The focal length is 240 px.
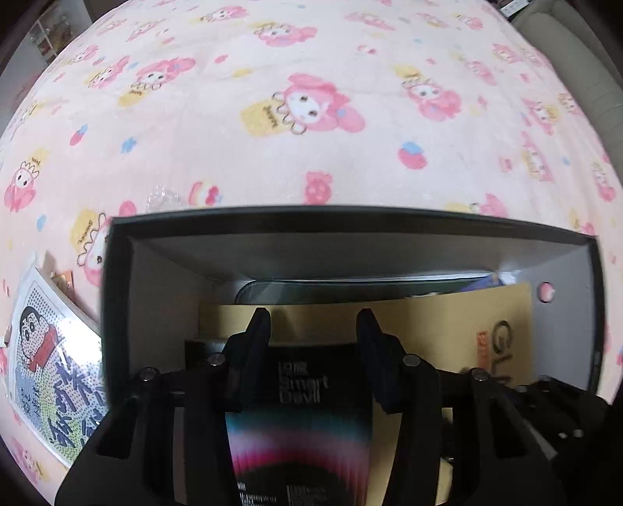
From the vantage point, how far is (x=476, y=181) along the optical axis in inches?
8.72

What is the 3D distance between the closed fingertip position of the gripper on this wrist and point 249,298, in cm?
6.3

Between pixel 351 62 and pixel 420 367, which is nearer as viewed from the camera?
pixel 420 367

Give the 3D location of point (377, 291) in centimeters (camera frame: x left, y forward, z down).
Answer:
(-5.2, 17.6, 2.8)

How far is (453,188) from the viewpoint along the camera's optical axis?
216 millimetres

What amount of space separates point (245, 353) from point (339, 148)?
195 mm

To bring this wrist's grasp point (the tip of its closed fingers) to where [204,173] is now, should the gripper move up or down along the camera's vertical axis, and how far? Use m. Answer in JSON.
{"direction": "up", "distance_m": 0.110}

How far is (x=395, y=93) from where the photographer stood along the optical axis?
0.24 metres

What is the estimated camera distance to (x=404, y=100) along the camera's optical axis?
0.24 m

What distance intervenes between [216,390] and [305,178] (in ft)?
0.58

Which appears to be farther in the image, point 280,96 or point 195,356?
point 280,96

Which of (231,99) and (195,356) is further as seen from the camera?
(231,99)

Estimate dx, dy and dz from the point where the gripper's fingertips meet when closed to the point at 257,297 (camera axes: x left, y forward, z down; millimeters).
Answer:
(37, 45, -3)

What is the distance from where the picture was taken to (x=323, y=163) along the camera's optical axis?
207 mm

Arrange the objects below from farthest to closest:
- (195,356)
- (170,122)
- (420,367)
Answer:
(170,122)
(195,356)
(420,367)

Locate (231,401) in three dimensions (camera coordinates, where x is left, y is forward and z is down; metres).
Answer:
(0.025, 0.065, 0.048)

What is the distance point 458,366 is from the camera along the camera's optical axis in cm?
15.1

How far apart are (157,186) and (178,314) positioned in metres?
0.13

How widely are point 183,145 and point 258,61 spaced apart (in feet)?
0.51

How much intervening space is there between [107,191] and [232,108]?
0.538 ft

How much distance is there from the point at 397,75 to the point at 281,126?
0.20 m

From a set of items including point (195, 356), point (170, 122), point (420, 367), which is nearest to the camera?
point (420, 367)

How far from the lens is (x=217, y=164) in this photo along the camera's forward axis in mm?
199

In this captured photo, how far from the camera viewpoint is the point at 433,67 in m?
0.26

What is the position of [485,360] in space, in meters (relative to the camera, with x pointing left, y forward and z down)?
(-0.154, 0.151, 0.092)

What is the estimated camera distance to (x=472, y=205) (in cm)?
21.5

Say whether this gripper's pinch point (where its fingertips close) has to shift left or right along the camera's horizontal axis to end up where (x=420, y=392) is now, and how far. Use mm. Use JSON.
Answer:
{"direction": "right", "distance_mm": 36}
